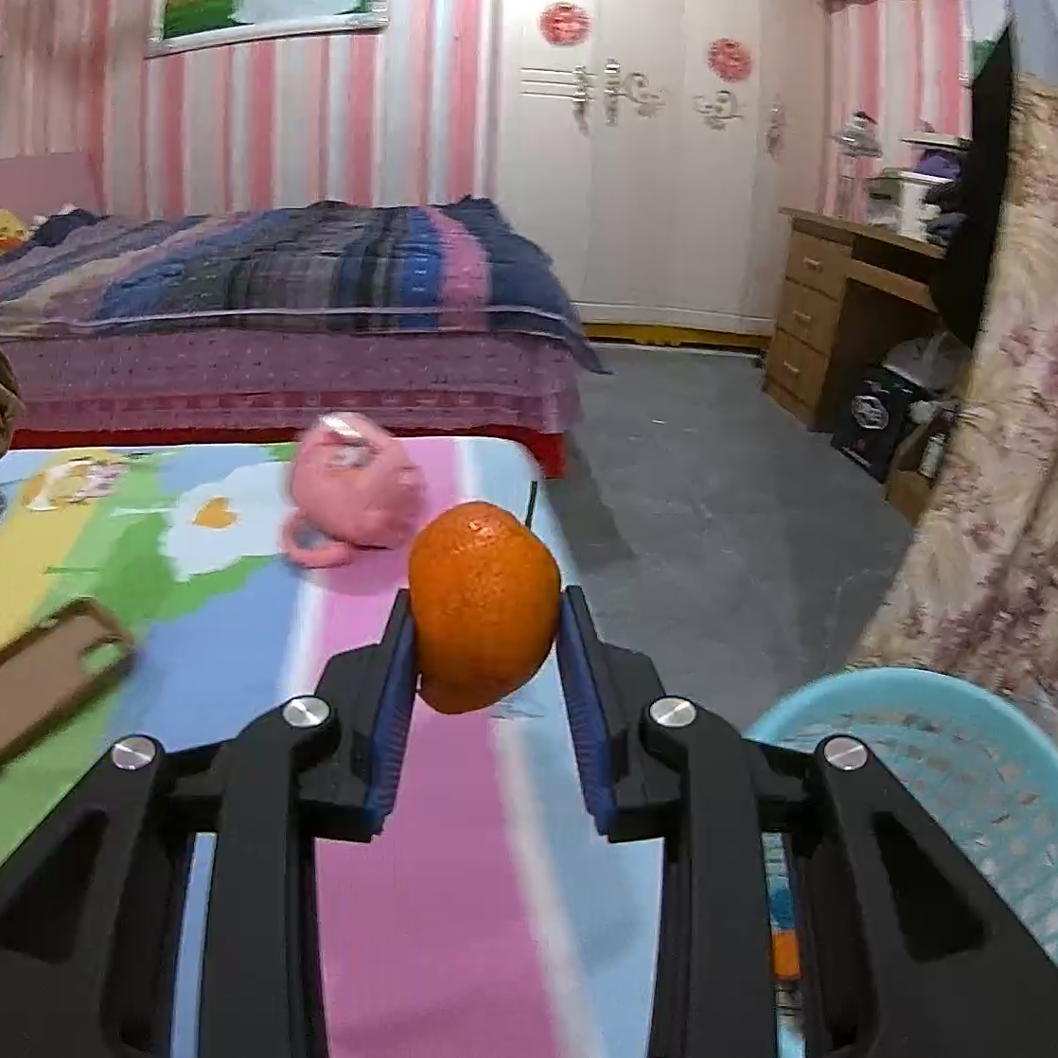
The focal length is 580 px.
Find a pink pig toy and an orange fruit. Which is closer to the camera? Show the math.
Pink pig toy: at (357, 498), depth ≈ 34.8 cm
Orange fruit: at (484, 602), depth ≈ 10.8 cm
Comparison: 10.8 < 34.8
Closer: orange fruit
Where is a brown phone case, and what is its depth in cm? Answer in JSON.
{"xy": [26, 687], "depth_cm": 23.2}
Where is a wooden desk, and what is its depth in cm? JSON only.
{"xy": [844, 323], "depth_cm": 162.6}
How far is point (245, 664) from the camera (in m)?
0.281
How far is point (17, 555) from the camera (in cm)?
32.9
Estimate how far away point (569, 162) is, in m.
2.188
